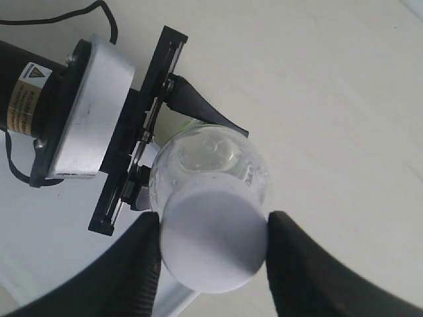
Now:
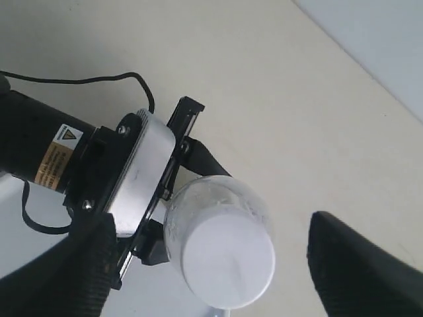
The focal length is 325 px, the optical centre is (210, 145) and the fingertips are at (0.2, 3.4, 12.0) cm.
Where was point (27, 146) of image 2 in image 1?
out of view
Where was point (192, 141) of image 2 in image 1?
[175, 78]
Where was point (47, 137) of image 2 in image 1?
[13, 75]
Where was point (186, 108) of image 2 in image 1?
[167, 41]
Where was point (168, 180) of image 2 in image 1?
[150, 121]
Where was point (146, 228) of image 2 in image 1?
[135, 174]
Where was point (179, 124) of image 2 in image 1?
[160, 60]
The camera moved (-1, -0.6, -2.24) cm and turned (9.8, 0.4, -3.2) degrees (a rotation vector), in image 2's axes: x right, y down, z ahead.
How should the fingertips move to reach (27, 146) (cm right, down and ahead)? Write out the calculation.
Match in image 1: out of view, so can't triangulate
Depth by eye ≈ 22.7 cm
Right of the camera ≈ -12.6 cm
Down from the camera ≈ 0.1 cm
From the fingertips = (right, down, depth) - fingertips = (-12.6, 0.1, 22.7) - (0.2, 3.4, 12.0) = (-12.8, -3.3, 10.7) cm
If I closed now, would that point be between the fingertips? no
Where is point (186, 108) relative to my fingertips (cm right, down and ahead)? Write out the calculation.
Match in image 1: (167, 41)
Lens distortion: small
With the camera's turn undone = (167, 41) rotated by (-9.8, -0.4, 3.2) degrees = (171, 97)
Parallax in x = 171 - 186 = -15 px
Pixels from centre = 171 - 210 = -39 px
Depth = (focal length * move right - pixels from centre * move ahead) / parallax = (325 * (-1) - (-39) * (-2.24)) / (-15) = (-325 - 87.36) / (-15) = -412.36 / (-15) = 27.5 cm
Right of the camera = (x - centre x) * depth / focal length = (186 - 210) * 27.5 / 325 = -2.0 cm
Down from the camera = (y - centre y) * depth / focal length = (108 - 145) * 27.5 / 325 = -3.1 cm
From the fingertips = (right, down, depth) - fingertips = (-2.0, -3.1, 27.5) - (0.2, 3.4, 12.0) = (-2.2, -6.5, 15.5) cm
If I closed now, would that point be between the fingertips? no
